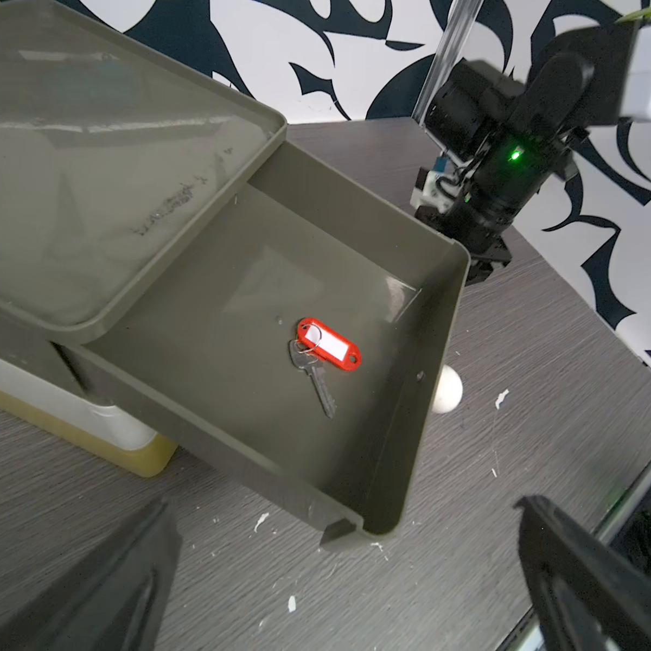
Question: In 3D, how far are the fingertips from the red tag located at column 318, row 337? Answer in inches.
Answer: 6.0

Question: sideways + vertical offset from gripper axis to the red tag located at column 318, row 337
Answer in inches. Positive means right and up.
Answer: [-0.6, -1.4]

